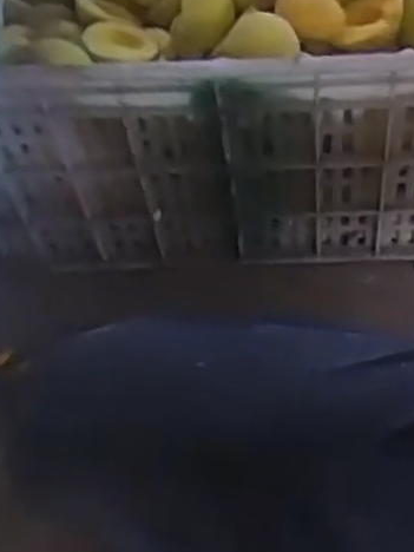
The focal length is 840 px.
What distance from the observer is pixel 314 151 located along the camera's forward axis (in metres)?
0.767

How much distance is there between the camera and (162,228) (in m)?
0.842

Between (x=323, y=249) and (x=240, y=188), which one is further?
(x=323, y=249)

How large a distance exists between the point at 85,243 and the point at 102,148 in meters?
0.157

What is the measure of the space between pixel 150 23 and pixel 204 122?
12.9 centimetres

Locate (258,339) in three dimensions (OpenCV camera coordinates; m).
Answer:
(0.026, 0.030, 0.403)

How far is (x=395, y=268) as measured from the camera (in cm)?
89.6

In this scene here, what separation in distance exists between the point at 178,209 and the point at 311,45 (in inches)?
8.05

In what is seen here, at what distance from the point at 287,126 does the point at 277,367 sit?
1.292 ft

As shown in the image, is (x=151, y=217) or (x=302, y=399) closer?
(x=302, y=399)

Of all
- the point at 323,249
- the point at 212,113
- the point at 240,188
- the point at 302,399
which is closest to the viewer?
the point at 302,399

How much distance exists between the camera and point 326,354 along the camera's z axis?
1.308 feet

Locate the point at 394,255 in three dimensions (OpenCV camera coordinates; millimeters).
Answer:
(207, -23, 903)

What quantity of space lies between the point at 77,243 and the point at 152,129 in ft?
0.658

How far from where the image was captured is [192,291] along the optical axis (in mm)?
910

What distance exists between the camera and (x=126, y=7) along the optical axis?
80.0 centimetres

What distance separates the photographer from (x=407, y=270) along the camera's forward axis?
2.931 feet

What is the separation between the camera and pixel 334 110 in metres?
0.717

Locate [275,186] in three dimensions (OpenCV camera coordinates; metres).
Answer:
(0.067, -0.086, 0.806)

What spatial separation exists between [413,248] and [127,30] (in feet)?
1.244

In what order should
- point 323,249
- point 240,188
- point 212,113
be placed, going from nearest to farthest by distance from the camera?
point 212,113, point 240,188, point 323,249

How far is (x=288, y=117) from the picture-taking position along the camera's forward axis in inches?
28.64

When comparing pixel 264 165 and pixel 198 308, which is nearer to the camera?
pixel 264 165
